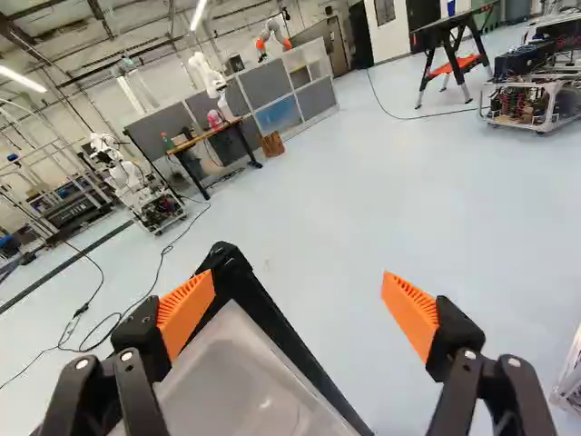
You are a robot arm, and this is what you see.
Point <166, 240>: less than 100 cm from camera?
No.
